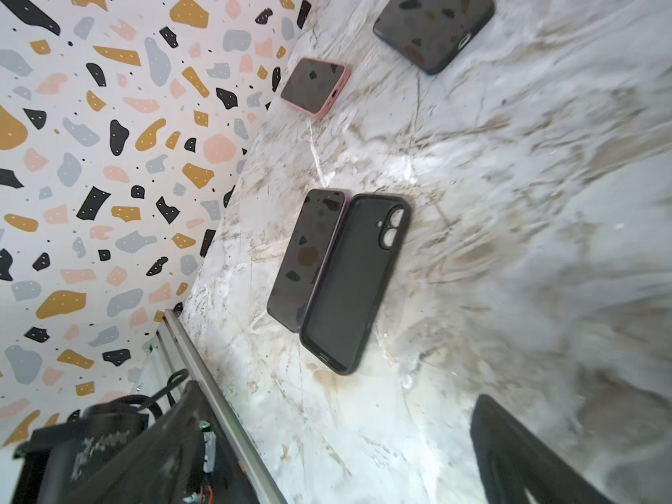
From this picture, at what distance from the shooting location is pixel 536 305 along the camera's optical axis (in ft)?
0.550

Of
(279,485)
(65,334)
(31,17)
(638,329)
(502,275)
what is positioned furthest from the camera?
(65,334)

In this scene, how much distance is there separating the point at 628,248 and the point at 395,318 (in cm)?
14.1

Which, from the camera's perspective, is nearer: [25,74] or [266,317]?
[266,317]

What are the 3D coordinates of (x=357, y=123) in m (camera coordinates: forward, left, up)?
(0.335, -0.025, 0.144)

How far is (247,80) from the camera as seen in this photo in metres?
0.566

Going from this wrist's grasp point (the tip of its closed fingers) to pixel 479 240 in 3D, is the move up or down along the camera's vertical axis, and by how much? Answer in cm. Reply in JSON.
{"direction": "up", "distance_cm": 5.7}

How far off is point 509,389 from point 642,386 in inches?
2.18

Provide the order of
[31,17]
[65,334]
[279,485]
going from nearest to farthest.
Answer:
[279,485] < [31,17] < [65,334]

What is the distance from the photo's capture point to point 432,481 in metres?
0.175

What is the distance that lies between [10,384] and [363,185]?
616mm

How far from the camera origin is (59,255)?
0.448 m

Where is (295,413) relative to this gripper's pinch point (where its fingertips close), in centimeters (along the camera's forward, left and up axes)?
(17.0, 3.6, -9.1)

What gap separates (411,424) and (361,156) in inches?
9.57

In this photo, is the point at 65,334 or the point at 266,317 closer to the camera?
the point at 266,317

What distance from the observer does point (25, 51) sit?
0.383m

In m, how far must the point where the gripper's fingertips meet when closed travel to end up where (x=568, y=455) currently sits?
0.132

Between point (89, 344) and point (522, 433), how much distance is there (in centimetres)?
64.8

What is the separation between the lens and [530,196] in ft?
0.613

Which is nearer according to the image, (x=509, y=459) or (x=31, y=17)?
(x=509, y=459)

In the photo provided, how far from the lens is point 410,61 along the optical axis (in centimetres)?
30.4

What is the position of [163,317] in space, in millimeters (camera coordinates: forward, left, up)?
(559, 340, -120)

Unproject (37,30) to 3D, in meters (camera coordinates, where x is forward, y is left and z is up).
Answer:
(0.385, 0.411, 0.286)

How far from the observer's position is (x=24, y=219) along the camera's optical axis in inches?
16.35

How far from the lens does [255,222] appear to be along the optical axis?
1.406 ft

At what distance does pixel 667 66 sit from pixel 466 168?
11.2 centimetres

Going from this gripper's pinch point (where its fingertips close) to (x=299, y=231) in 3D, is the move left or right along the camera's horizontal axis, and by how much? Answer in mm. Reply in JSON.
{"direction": "left", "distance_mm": 42}
